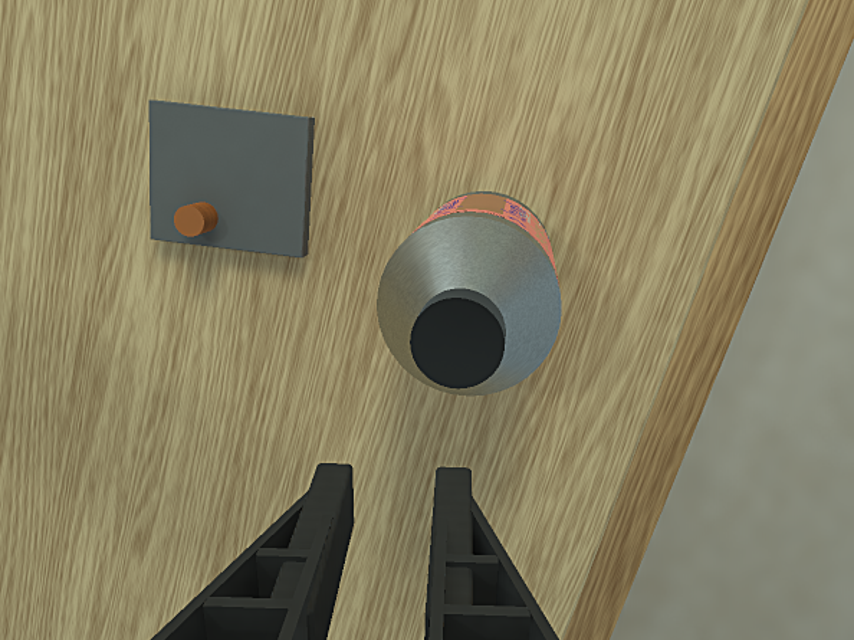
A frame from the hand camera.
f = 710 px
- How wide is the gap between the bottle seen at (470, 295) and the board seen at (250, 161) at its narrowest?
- About 2.2 inches
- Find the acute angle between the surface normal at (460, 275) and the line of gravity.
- About 53 deg
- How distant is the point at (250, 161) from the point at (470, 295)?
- About 7.0 inches
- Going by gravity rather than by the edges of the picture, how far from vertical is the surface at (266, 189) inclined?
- About 90 deg
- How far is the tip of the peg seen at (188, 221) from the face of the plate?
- About 0.6 inches
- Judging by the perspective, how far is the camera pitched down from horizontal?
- About 73 deg
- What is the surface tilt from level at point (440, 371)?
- About 0 deg
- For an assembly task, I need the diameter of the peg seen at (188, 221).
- About 0.6 inches
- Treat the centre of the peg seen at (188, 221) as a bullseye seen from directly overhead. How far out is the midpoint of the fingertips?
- About 5.5 inches
